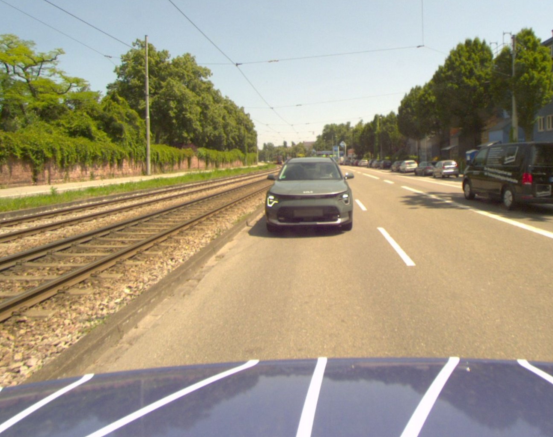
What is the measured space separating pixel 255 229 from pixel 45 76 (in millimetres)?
38180

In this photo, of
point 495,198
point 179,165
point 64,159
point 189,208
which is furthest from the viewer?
point 179,165

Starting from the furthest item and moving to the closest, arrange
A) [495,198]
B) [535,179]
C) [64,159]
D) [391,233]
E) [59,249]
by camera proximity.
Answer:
1. [64,159]
2. [495,198]
3. [535,179]
4. [391,233]
5. [59,249]

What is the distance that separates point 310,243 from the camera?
306 inches

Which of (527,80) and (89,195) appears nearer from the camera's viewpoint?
(89,195)

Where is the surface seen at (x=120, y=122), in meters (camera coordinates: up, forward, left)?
(7.12, 29.30, 11.18)

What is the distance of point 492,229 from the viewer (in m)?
8.14

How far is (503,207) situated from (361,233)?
644 cm

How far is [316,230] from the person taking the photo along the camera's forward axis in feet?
29.0

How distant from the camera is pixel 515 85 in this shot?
2516cm

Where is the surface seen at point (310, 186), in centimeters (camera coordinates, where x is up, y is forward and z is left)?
(71, 835, -79)

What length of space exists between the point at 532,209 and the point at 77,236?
10823 mm

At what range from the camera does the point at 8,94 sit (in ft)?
124

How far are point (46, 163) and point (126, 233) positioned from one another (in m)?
14.7

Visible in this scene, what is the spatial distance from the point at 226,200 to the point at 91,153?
1273cm

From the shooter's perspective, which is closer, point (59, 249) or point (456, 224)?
point (59, 249)

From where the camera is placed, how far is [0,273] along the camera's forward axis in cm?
633

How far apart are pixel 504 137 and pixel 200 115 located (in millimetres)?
35531

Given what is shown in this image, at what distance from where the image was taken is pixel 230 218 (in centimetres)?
1152

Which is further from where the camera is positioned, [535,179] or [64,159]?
[64,159]

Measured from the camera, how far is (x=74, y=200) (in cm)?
1487

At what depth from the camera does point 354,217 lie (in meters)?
10.5

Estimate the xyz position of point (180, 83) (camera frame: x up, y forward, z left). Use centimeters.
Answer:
(1719, 4942, 1187)
